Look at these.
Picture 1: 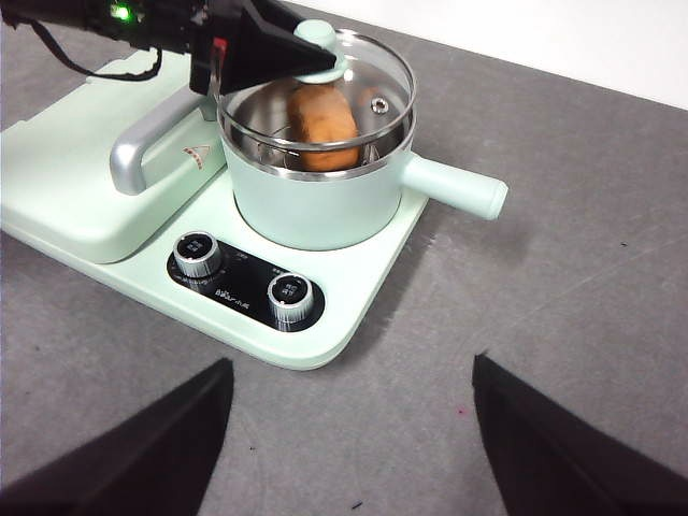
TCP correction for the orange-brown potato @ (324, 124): left by 0.022 metres; up by 0.033 metres
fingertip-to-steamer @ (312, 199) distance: 0.245 metres
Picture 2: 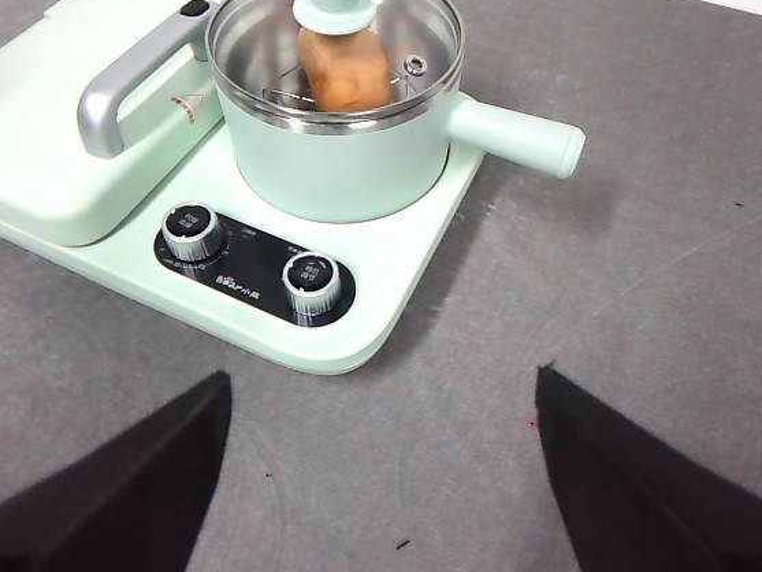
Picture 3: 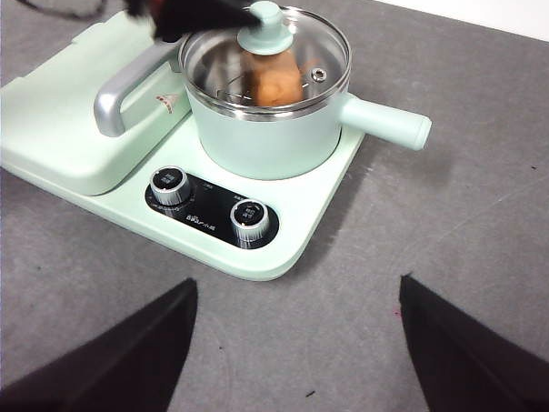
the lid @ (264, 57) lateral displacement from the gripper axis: left by 0.030 metres
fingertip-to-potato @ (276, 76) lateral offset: left by 0.020 metres
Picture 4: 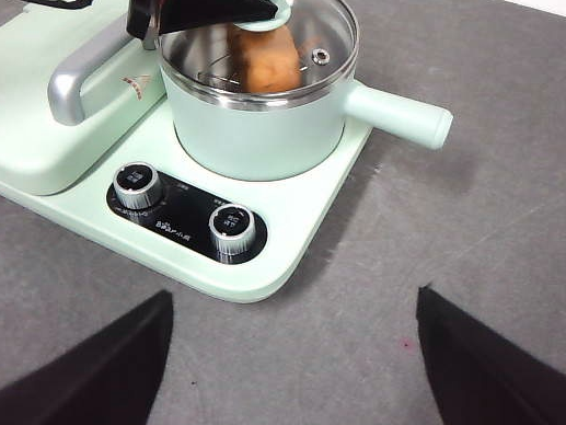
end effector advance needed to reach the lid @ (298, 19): 0.321 metres
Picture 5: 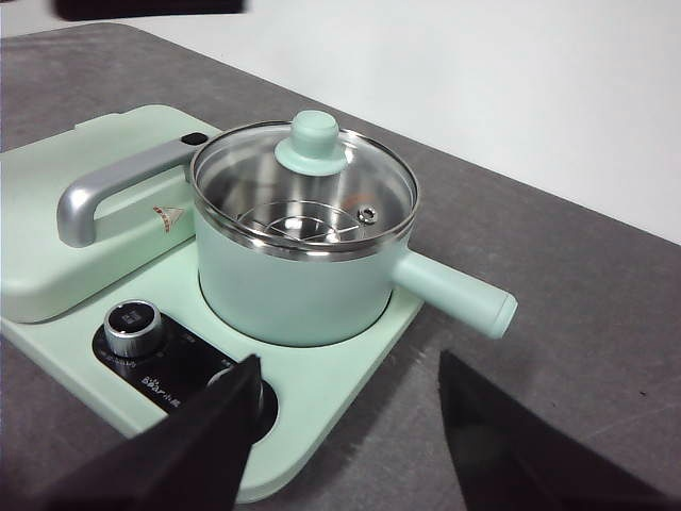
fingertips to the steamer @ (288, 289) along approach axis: 0.163 metres
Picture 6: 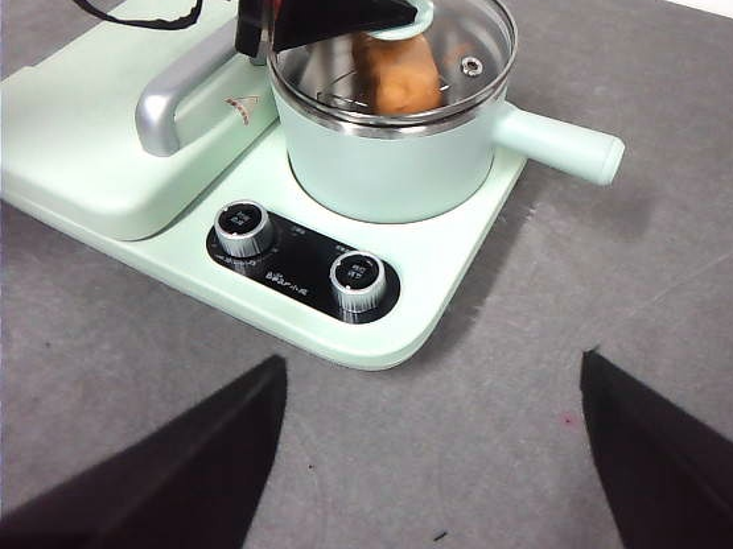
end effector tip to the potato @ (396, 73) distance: 0.284 metres
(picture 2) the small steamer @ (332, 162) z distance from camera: 0.358 metres
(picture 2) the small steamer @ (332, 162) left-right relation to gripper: left
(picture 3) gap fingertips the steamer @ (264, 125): 0.239 metres
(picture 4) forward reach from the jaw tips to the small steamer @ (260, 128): 0.242 metres
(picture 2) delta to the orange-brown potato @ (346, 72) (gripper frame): left by 0.022 metres; up by 0.033 metres; forward by 0.279 metres
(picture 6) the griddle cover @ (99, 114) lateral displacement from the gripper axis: left by 0.228 metres
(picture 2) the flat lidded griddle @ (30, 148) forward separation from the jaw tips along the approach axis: 0.282 metres
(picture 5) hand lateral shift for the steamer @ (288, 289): left by 0.038 metres
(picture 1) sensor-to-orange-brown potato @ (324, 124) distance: 0.362 metres
